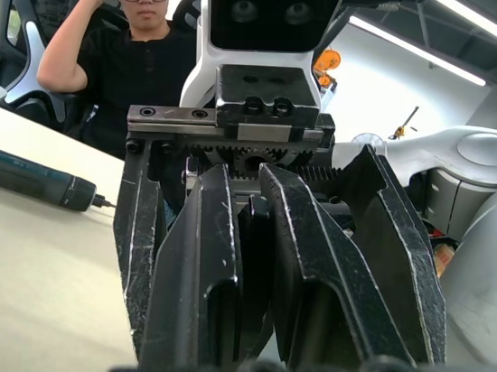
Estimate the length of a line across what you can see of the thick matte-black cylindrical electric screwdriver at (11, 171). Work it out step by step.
Physical size ≈ 3.7 cm
Edge pixels: (6, 188), (16, 157)
Size in the image = √((16 - 6)² + (188 - 157)²) = 33 px
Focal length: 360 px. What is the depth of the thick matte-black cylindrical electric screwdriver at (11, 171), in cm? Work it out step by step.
Distance = focal length · physical size / size in the image = 360 · 3.7 / 33 = 40.4 cm
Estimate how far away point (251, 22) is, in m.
0.12
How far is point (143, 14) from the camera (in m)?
1.06
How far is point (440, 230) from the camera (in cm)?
25.7
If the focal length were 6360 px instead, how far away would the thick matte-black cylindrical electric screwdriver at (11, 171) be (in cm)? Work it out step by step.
Distance = focal length · physical size / size in the image = 6360 · 3.7 / 33 = 713.1 cm
